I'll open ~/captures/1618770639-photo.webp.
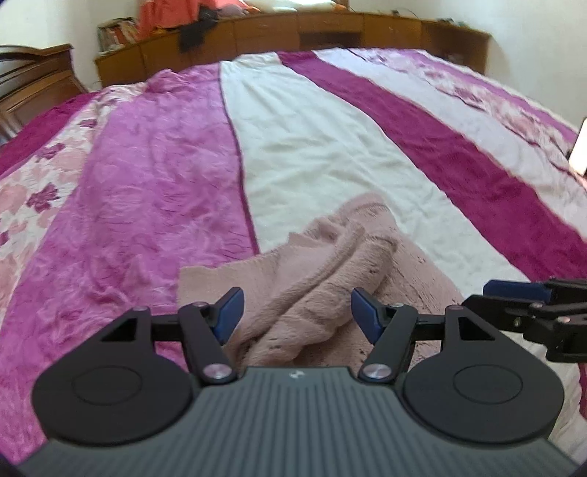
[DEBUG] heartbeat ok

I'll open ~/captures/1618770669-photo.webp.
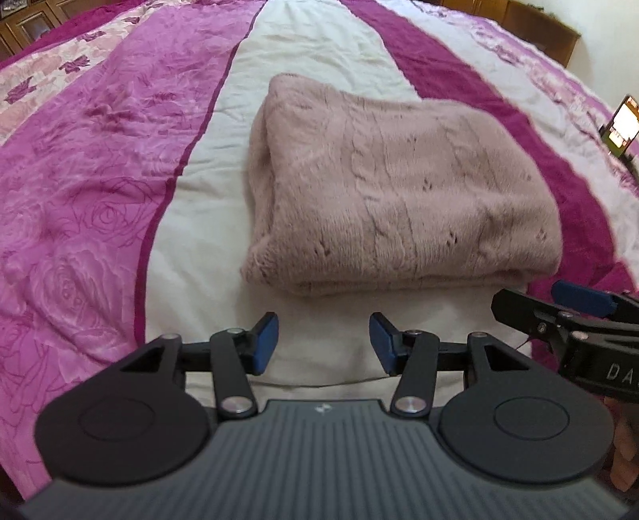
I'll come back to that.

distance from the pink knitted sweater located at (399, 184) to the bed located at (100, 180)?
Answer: ~26.0 centimeters
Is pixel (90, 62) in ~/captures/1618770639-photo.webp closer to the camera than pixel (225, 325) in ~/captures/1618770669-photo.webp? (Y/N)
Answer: N
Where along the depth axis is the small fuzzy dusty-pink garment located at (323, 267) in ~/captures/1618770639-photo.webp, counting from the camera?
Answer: ~18.1 centimeters
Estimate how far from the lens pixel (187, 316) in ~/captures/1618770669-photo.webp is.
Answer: ~16.8 centimeters
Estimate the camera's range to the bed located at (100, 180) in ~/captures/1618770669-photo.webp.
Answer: ~21.4 centimeters
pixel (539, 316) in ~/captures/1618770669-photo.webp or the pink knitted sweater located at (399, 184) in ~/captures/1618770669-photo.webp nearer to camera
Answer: pixel (539, 316) in ~/captures/1618770669-photo.webp
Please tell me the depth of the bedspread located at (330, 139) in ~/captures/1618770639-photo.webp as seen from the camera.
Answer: ~48.7 centimeters
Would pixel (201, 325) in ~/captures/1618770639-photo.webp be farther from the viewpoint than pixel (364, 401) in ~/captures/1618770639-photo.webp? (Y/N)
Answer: Y
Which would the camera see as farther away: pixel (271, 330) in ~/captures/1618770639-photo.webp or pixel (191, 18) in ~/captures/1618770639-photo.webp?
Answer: pixel (191, 18) in ~/captures/1618770639-photo.webp
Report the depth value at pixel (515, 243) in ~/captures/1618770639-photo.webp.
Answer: ~28.7 centimeters
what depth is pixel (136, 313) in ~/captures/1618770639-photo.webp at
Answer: ~8.2 centimeters
